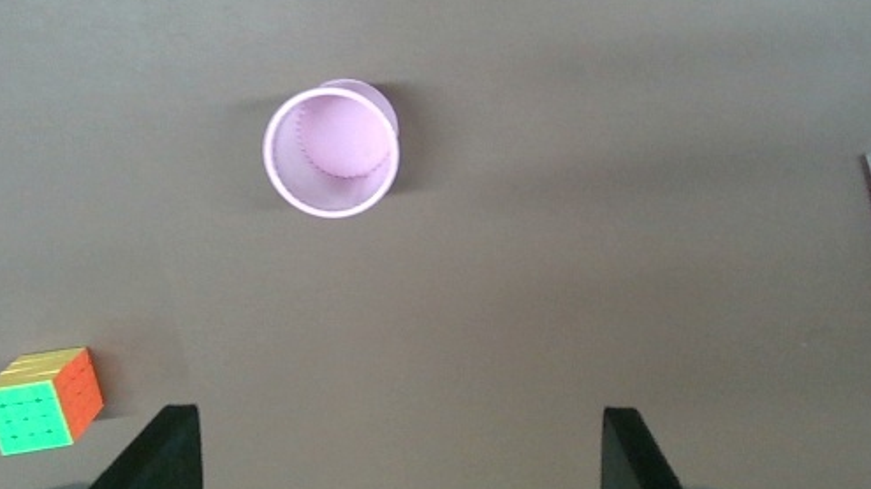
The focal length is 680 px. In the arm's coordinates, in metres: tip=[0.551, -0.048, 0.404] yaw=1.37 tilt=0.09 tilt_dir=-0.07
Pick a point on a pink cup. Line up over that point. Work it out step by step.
Pink cup: at (331, 150)
Where the gripper would land: (426, 178)
Error right in the picture ≈ -0.076 m
Error up in the picture ≈ 0.025 m
Picture right, in the arm's axes = (cos(yaw), sin(yaw)) = (cos(1.37), sin(1.37)) = (0.199, 0.980)
Picture up, in the arm's axes = (-sin(yaw), cos(yaw)) = (-0.980, 0.199)
Move = error right · picture right + error up · picture up = -0.076 · (0.199, 0.980) + 0.025 · (-0.980, 0.199) = (-0.040, -0.070) m
Target = tip + move = (0.551, -0.048) + (-0.040, -0.070) = (0.511, -0.118) m
Distance to move = √((-0.040)² + (-0.070)²) = 0.081 m
Lined up already (within 0.02 m)? 0.081 ≥ 0.02, so no
